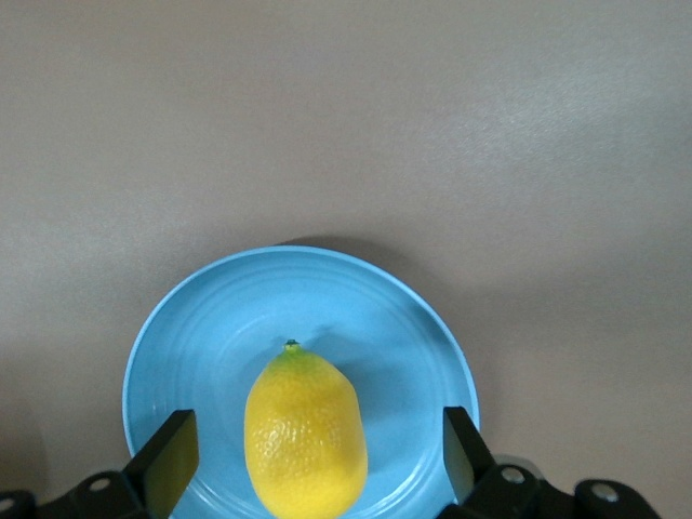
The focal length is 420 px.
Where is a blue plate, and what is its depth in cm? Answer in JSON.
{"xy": [205, 335], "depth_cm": 24.1}
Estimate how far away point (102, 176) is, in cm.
24.6
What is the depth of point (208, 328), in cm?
24.0
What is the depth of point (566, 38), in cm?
21.2
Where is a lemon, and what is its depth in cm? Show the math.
Pixel: (305, 431)
Opposite edges: (244, 430), (362, 430)
Size in the image = 362 − 244 = 118 px
True size ≈ 5.7 cm
Depth = focal length × true size / size in the image = 420 × 5.7 / 118 = 20.3 cm
